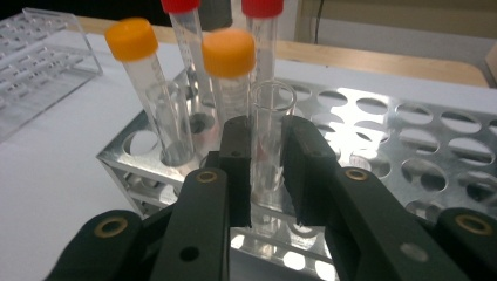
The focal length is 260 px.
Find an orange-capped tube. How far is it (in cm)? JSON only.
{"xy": [229, 46], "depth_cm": 9.5}
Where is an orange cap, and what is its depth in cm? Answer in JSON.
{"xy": [130, 36], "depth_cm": 10.9}
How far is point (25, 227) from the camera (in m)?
0.18
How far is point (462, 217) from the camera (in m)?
0.06
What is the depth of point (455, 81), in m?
0.33
